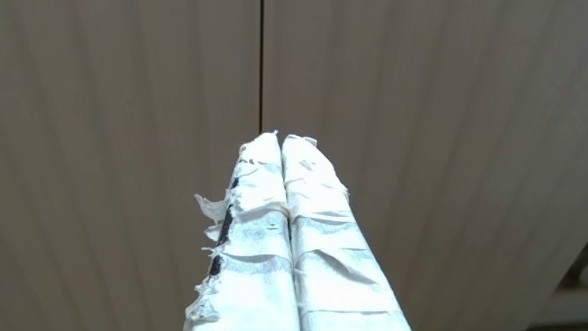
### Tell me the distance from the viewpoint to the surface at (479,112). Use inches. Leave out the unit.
20.3

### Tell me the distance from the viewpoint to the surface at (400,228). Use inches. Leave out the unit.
24.3

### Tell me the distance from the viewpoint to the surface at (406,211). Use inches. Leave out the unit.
23.6

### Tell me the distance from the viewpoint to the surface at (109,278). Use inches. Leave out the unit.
24.0

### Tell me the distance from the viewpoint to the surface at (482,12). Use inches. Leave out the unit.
17.4

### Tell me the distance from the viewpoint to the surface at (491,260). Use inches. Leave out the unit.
27.2

